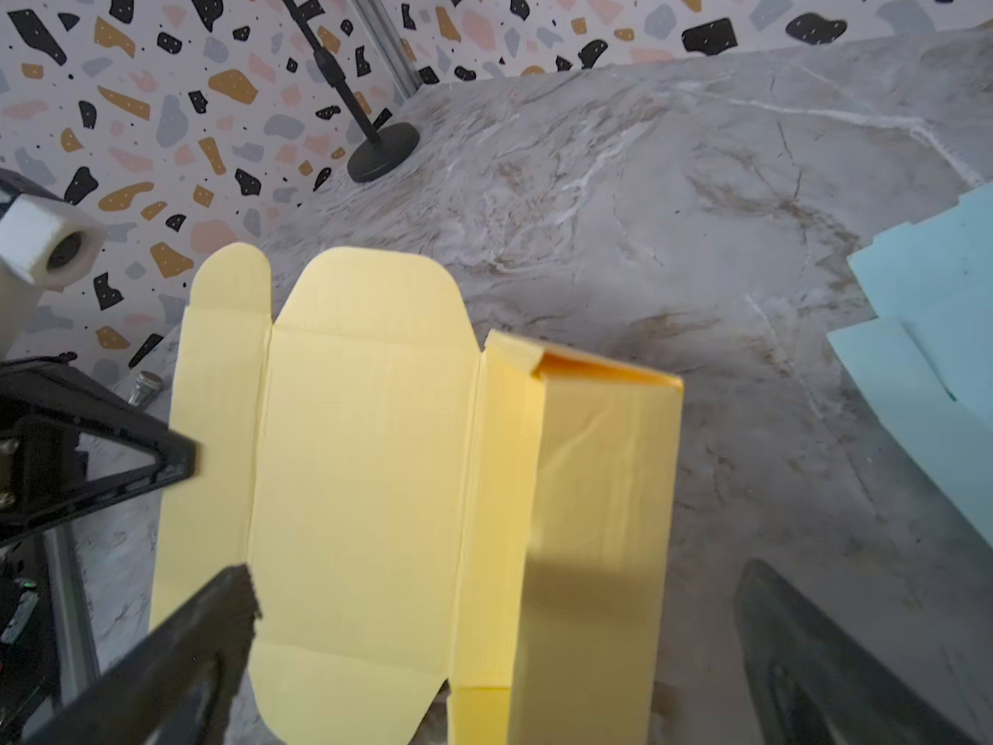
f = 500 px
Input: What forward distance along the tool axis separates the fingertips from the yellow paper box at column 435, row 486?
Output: 9.2 cm
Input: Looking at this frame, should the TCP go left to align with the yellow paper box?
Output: yes
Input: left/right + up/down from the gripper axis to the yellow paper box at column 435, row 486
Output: left by 2.3 cm, down by 6.9 cm
